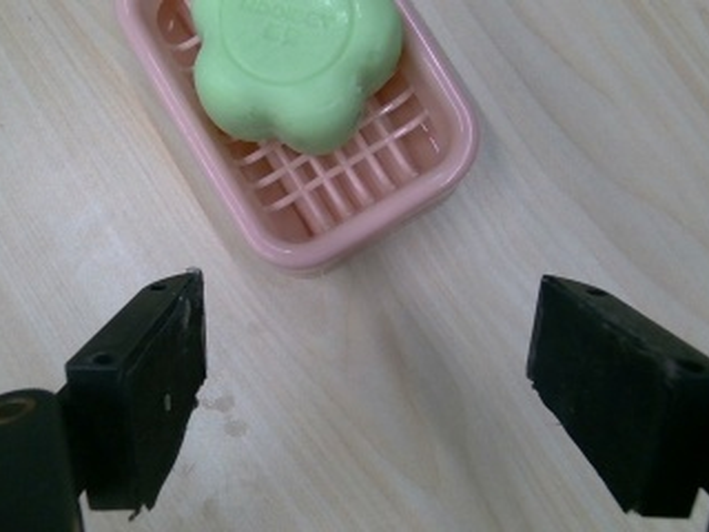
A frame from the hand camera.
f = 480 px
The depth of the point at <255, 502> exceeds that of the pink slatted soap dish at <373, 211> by 2.8 centimeters.
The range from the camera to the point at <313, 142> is 14.5 centimeters.
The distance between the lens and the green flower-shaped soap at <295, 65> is 13.5 centimeters.
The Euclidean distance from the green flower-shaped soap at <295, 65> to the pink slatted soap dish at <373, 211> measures 4.9 centimeters.
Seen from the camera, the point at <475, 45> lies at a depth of 18.9 centimeters.
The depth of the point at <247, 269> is 18.4 centimeters.
